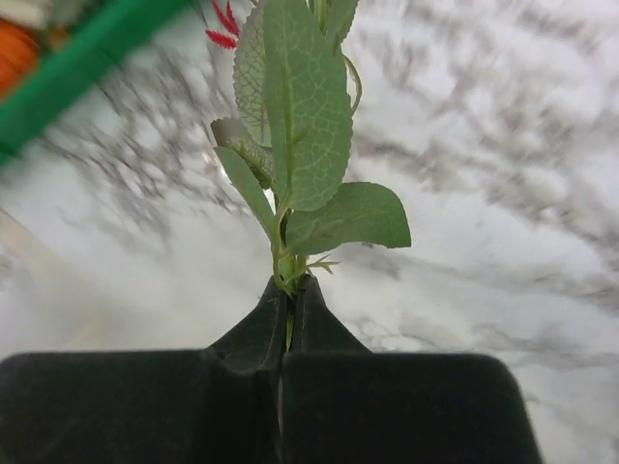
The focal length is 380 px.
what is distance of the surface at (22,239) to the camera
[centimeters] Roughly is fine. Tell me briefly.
In this image, the depth of the surface at (22,239) is roughly 35 cm.
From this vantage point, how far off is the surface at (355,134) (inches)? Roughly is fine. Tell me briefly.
From where the picture was taken, the surface at (355,134) is about 13 in away.
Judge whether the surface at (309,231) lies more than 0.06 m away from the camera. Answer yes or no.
Yes.
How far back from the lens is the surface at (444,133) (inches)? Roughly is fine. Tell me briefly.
Looking through the camera, the surface at (444,133) is about 13 in away.
